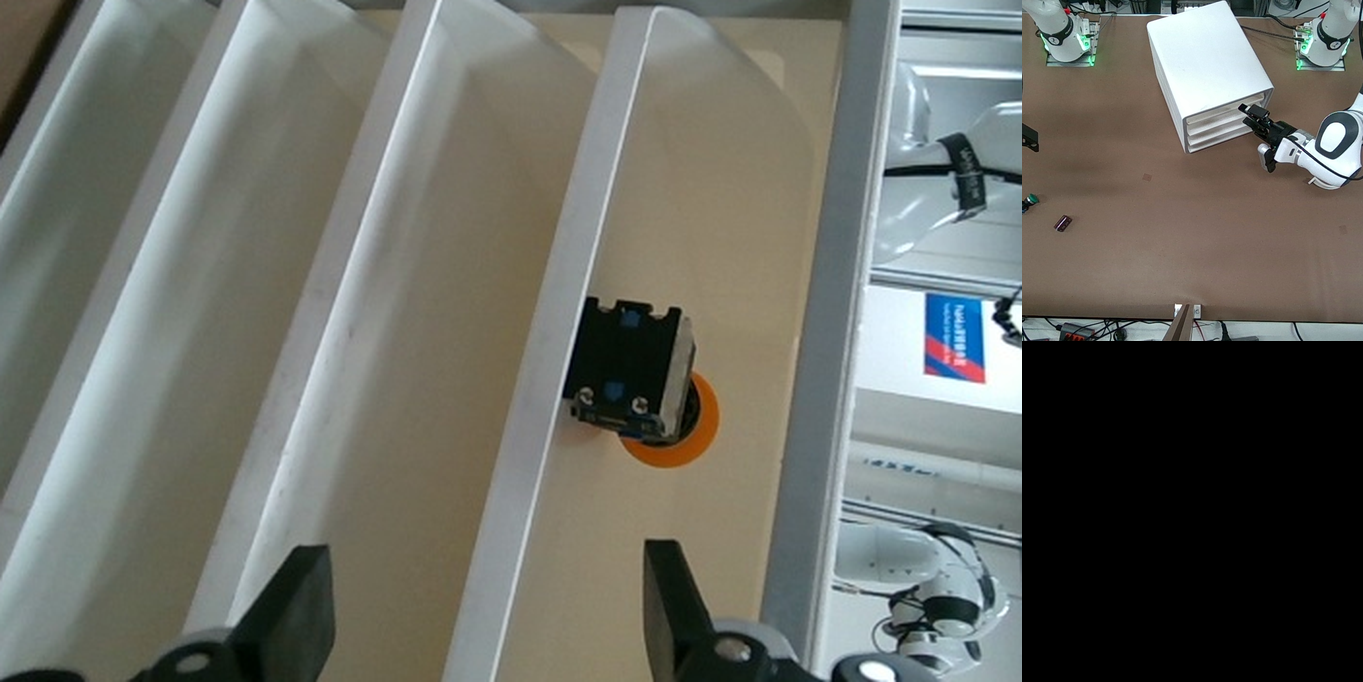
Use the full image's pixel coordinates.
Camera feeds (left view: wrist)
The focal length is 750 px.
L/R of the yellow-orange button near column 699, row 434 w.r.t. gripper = Right.
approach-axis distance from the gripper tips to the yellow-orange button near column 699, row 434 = 7.3 cm.
